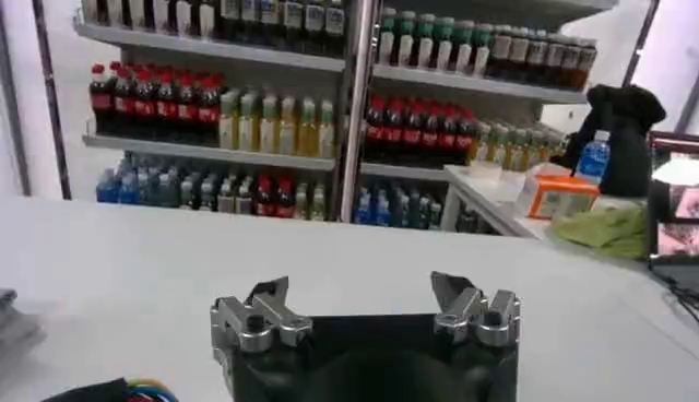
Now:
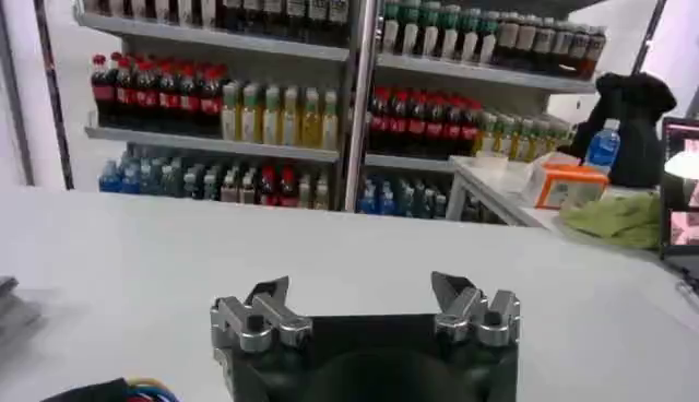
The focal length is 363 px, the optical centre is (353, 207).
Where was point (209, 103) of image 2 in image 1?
[206, 112]
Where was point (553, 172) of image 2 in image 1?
[545, 182]
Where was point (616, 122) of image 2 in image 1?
[606, 134]
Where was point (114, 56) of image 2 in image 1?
[112, 65]
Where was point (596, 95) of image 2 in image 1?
[588, 106]
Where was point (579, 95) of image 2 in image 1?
[571, 105]
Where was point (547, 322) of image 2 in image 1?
[536, 332]
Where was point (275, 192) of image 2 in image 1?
[272, 201]
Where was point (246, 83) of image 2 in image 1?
[243, 93]
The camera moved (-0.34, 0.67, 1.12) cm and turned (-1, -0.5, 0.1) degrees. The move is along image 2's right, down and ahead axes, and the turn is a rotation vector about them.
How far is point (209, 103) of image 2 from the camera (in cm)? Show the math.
Match in image 1: (206, 112)
Lens distortion: small
Corrected for the turn = (206, 112) rotated by (1, 0.5, -0.1) degrees = (209, 106)
Parallax in y = 106 − 103 = 3 px, too small to triangulate
Depth by eye ≈ 127.8 cm
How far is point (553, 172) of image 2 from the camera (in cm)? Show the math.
Match in image 1: (545, 182)
Lens distortion: small
Corrected for the turn = (545, 182) rotated by (1, 0.5, -0.1) degrees = (549, 175)
Parallax in x = 549 − 553 = -4 px, too small to triangulate
Depth by eye ≈ 80.9 cm
